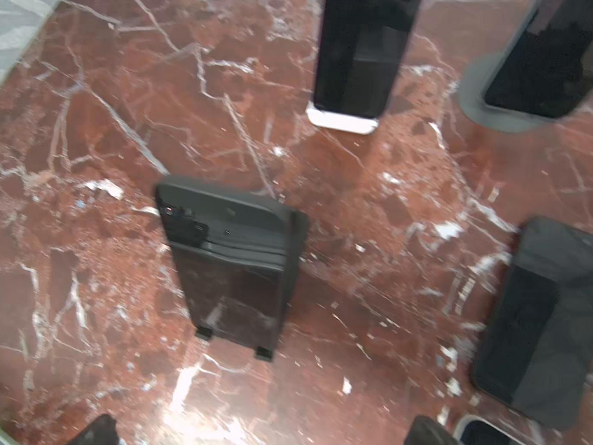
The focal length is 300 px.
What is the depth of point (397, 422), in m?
0.235
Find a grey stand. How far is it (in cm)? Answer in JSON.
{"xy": [504, 120], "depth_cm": 28.2}
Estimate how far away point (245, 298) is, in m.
0.199
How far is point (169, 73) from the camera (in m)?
0.348
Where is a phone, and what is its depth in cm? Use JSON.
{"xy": [367, 24], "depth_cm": 22.5}
